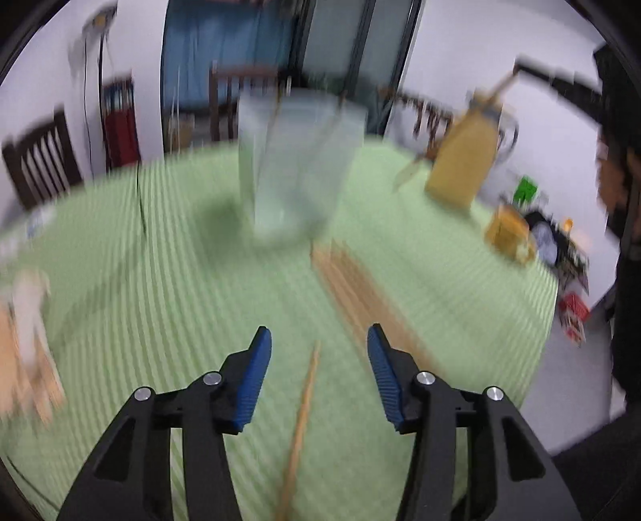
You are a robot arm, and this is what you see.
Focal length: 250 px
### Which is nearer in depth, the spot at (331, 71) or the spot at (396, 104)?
spot at (331, 71)

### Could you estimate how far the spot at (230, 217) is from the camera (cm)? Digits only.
38

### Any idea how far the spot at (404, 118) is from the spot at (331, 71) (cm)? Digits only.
105

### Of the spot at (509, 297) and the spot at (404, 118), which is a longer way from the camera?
spot at (404, 118)

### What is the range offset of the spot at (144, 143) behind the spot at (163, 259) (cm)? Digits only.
96

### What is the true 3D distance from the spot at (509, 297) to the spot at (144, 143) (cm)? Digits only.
208

